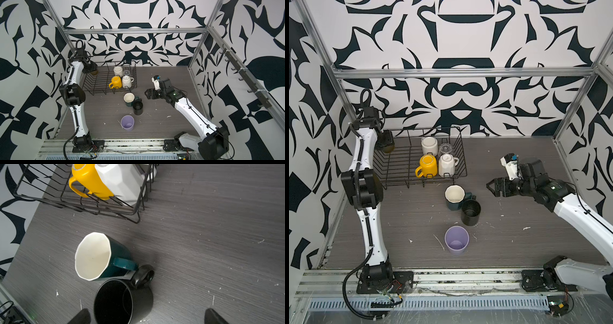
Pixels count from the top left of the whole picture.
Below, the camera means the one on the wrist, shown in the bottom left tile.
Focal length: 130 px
If we only count the gripper's forward direction, how far is the cream faceted mug near 120,177 from the fingertips?
~21.6 centimetres
what sideways move puts the gripper in line with the cream faceted mug near 120,177?
left 5.9 centimetres
how much up/down does the arm need to go, in the gripper frame, to face the cream faceted mug near 120,177 straight on
up 7.7 centimetres
